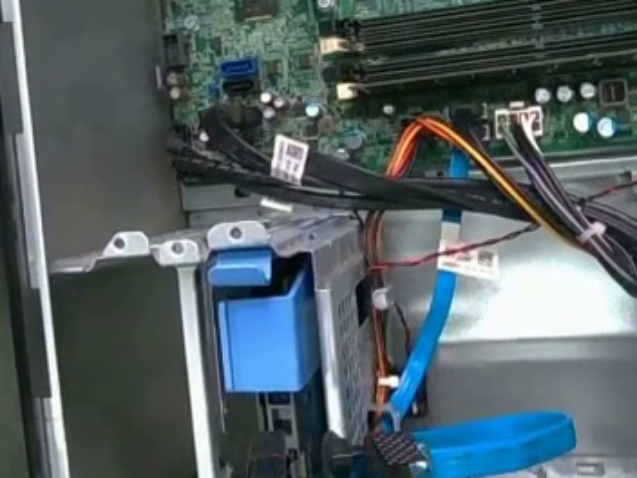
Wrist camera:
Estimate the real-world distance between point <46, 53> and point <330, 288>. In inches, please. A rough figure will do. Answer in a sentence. Going straight from point <46, 53> to point <330, 288> covers 5 inches.
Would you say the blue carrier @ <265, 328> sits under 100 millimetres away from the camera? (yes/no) no
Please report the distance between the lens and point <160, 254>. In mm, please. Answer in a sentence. From where the picture was taken, point <160, 254> is about 201 millimetres away.
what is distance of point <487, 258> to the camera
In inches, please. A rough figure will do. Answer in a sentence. The z-distance from the camera to point <487, 258> is 11 inches.
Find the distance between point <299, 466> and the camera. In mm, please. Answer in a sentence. The z-distance from the camera to point <299, 466> is 206 millimetres.
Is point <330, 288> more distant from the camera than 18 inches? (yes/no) no
